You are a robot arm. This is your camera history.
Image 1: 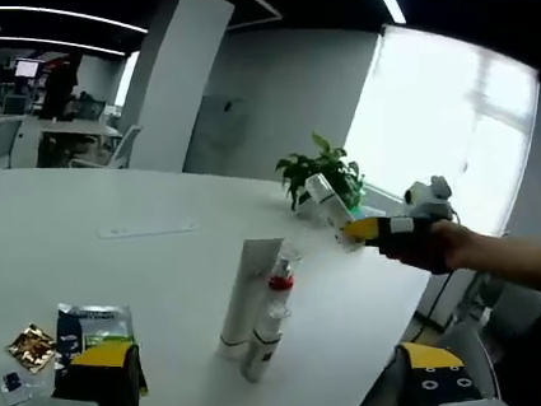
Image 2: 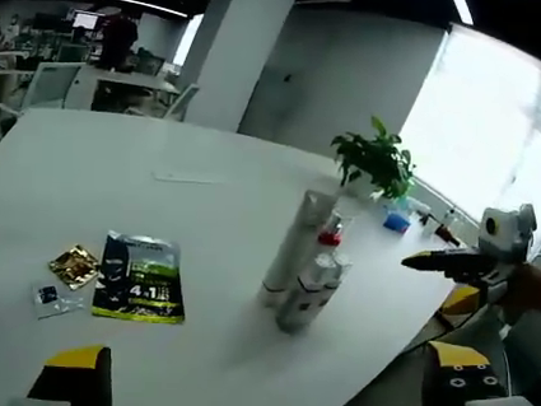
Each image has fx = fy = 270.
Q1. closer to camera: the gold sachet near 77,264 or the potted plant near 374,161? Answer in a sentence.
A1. Of the gold sachet near 77,264 and the potted plant near 374,161, the shallower in depth is the gold sachet.

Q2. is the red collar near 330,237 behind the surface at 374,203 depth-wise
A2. no

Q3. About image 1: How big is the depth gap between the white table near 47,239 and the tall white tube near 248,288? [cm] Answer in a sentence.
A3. The front-to-back separation from the tall white tube near 248,288 back to the white table near 47,239 is 12.0 centimetres.

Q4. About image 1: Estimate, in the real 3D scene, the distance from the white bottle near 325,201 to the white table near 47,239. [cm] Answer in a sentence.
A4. The real-world distance between the white bottle near 325,201 and the white table near 47,239 is approximately 55.2 centimetres.

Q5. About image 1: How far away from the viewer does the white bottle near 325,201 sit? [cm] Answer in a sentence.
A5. The estimated depth of the white bottle near 325,201 from the camera is 37.7 centimetres.

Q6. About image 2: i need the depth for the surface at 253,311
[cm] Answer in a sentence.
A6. The z-distance from the camera to the surface at 253,311 is 35.7 centimetres.

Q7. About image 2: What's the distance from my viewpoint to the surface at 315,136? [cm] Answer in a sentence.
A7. From the lens, the surface at 315,136 is about 330.0 centimetres away.

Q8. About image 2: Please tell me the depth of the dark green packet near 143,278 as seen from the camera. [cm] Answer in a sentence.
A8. The range from the camera to the dark green packet near 143,278 is 32.1 centimetres.

